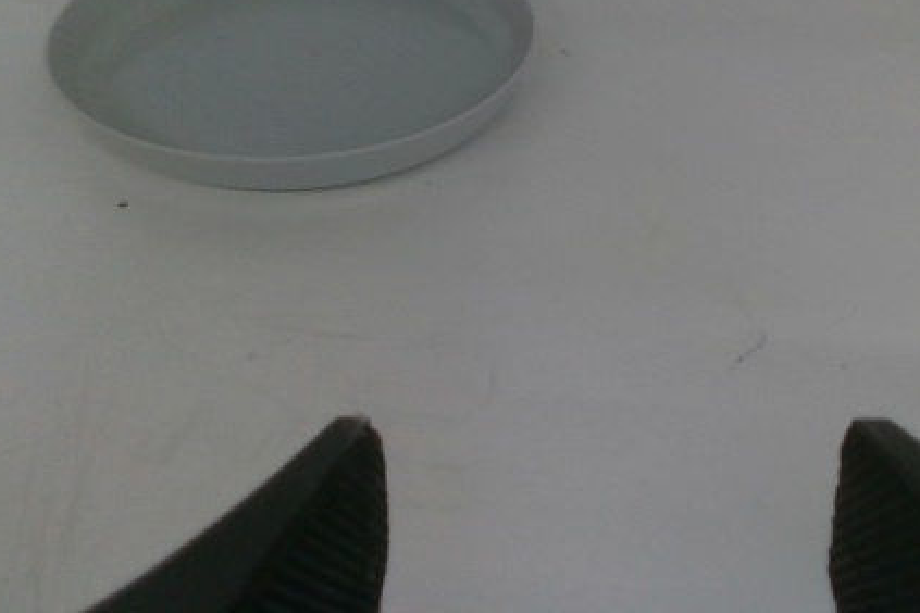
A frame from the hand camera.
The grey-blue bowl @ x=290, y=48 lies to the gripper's left.
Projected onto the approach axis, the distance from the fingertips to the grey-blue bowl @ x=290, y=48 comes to 311 mm.
